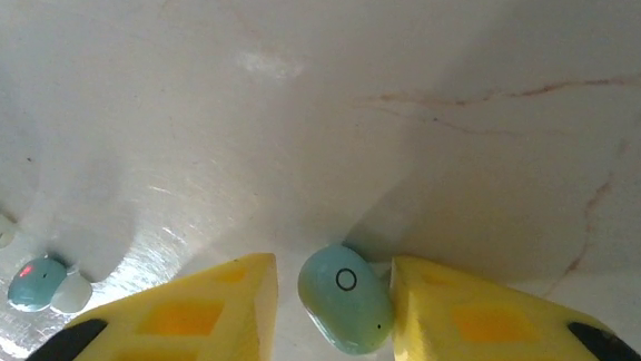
1. I need the width of the pale blue earbud @ (346,299). Answer in a sentence.
I'd put it at 2.2 cm.
2. So how far away from us is the bench @ (442,18) in this picture? Tell me briefly.
6.1 cm, roughly.
